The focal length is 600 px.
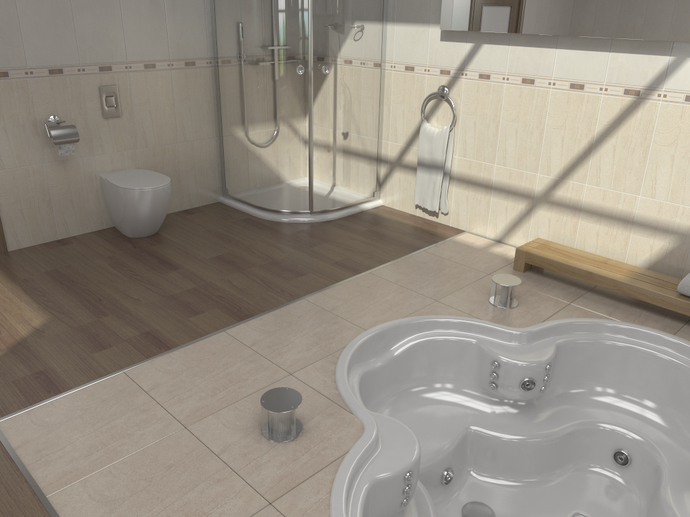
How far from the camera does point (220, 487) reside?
6.28 ft

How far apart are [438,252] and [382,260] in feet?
1.29

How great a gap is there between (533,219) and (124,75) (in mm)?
2769

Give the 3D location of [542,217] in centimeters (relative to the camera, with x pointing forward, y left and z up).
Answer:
(370, -123, 26)

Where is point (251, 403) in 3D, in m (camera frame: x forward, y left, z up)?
(2.32, 0.36, -0.56)

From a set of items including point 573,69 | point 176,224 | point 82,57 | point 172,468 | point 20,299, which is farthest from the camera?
point 176,224

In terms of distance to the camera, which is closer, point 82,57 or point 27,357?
point 27,357

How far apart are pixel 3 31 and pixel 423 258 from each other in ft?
8.92

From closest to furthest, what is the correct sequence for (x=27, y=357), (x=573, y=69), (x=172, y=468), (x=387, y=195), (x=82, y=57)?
(x=172, y=468), (x=27, y=357), (x=573, y=69), (x=82, y=57), (x=387, y=195)

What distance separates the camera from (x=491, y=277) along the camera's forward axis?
3.45 m

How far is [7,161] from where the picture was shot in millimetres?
3515

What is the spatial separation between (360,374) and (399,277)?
3.03 ft

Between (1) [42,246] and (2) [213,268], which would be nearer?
(2) [213,268]

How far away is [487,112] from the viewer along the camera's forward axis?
3789 millimetres

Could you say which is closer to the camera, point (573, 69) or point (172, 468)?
point (172, 468)

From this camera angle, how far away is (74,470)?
1974mm

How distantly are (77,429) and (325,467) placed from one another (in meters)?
0.92

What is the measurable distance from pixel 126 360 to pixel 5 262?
4.84 feet

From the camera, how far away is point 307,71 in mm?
3896

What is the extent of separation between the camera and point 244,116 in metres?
4.19

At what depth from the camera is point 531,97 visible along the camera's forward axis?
3.55 metres

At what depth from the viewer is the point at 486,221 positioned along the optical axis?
401 centimetres

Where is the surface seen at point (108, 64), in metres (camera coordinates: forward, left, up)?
(3.77, 1.49, 1.22)
